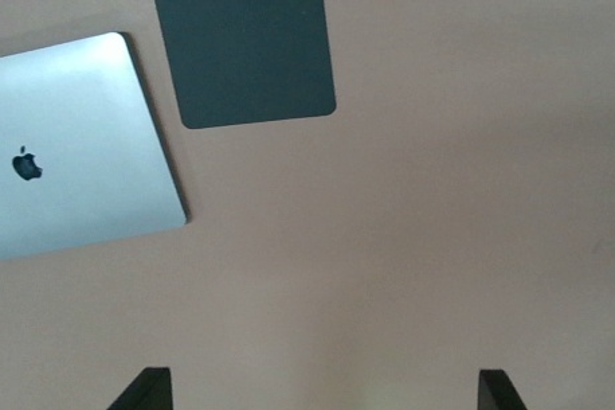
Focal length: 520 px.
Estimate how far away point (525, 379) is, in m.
0.66
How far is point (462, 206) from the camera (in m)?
0.57
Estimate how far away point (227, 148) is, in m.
0.56
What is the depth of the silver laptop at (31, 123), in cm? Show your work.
True span ~ 21.4 cm
Endpoints: (16, 55), (59, 248)
Apparent span = sqrt((59 - 16)**2 + (248 - 55)**2) = 198 px
Distance from the camera = focal length * true span / apparent span = 520 * 21.4 / 198 = 56.2 cm
